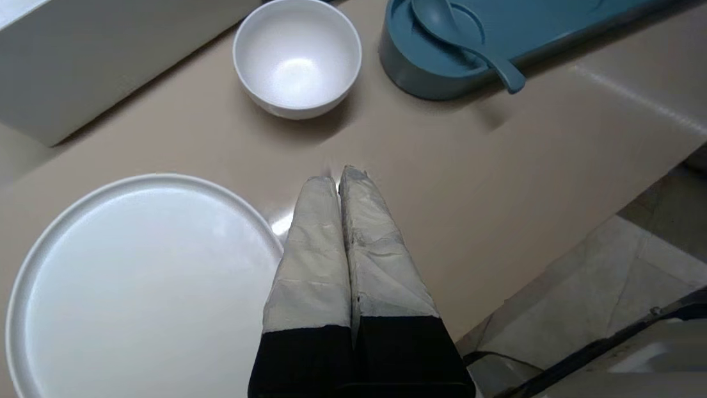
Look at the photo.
The physical width of the small white bowl comes out to 11.3 cm.
The round white plate lies at roughly 37.1 cm from the camera.
